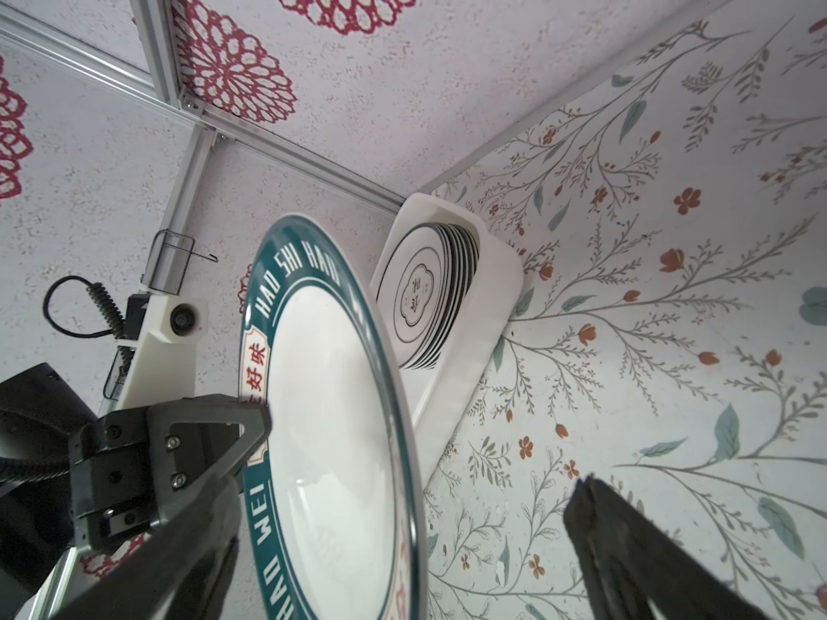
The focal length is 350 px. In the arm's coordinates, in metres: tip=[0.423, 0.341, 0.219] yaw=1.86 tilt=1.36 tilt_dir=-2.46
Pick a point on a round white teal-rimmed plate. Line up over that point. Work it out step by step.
Round white teal-rimmed plate: at (330, 479)
Where the gripper would land: (747, 533)
Gap right in the picture ≈ -0.081 m
Gap up in the picture ≈ 0.020 m
Picture right, in the arm's axes = (cos(yaw), sin(yaw)) = (cos(1.86), sin(1.86)) = (-0.285, 0.958)
Picture up, in the arm's axes = (-sin(yaw), cos(yaw)) = (-0.958, -0.285)
Move = gap right × picture right + gap up × picture up = -0.081 × (-0.285, 0.958) + 0.020 × (-0.958, -0.285) = (0.004, -0.083) m
Goal = tip + move = (0.423, 0.341) + (0.004, -0.083) = (0.427, 0.258) m
Length of the move = √(0.004² + (-0.083)²) = 0.083 m
Lined up to begin with (within 0.02 m)? 0.083 ≥ 0.02, so no
